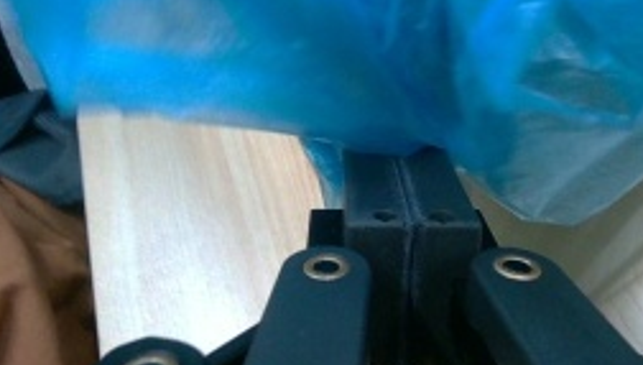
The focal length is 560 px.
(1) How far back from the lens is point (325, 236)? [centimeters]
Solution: 9.0 centimeters
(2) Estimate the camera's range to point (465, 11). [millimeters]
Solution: 74 millimeters
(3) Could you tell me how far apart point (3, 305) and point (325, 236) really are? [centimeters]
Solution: 24.0 centimeters
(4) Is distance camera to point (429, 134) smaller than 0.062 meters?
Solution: no
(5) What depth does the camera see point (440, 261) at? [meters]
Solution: 0.077 meters
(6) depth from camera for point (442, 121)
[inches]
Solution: 3.6 inches
